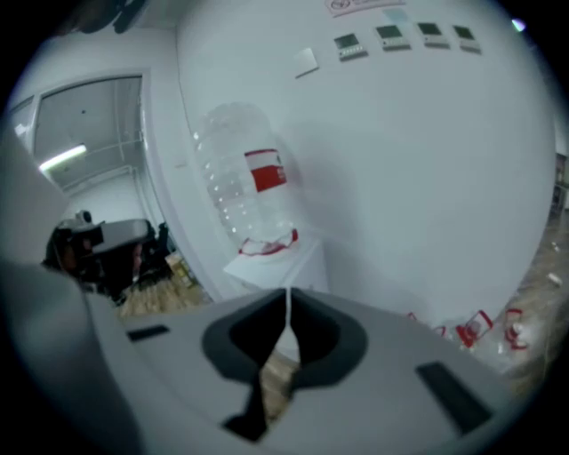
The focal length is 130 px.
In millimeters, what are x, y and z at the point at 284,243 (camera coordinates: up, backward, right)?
(-64, -450, -3)

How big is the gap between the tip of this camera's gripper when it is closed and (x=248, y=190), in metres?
0.262

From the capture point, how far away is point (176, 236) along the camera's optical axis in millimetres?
827

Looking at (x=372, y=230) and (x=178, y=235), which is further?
(x=178, y=235)

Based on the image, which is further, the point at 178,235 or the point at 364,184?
the point at 178,235

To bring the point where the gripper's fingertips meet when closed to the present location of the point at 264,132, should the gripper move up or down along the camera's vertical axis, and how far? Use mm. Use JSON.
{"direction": "up", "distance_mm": 297}

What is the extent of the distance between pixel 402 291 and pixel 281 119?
2.599ft

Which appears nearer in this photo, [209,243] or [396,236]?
[396,236]

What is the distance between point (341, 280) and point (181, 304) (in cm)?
206.0

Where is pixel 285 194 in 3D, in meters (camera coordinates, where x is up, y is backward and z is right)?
(0.122, -0.521, 0.000)

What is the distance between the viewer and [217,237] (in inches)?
41.81

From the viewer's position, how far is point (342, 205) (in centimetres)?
42.2

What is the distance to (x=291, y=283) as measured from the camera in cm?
33.1

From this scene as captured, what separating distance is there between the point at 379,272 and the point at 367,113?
52.7 centimetres

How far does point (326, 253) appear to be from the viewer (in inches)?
20.85

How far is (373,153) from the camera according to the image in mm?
308

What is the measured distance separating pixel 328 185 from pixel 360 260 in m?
0.304

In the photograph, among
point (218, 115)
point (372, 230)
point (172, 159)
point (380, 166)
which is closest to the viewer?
point (218, 115)

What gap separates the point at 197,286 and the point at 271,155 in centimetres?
221.5

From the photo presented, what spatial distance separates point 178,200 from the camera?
83.1cm

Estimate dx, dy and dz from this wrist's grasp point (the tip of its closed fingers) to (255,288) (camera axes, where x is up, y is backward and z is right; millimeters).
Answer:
(-126, -246, -79)

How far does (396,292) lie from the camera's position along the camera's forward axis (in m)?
0.411

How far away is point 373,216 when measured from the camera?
378mm

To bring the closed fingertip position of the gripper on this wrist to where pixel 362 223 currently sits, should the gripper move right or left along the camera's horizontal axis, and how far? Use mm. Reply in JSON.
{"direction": "right", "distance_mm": 259}

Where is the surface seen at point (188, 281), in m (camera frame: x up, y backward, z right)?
(-0.882, -1.737, -1.516)

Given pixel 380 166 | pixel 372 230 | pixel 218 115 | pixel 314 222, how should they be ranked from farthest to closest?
pixel 314 222, pixel 372 230, pixel 380 166, pixel 218 115

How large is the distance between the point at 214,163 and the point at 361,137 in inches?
15.69
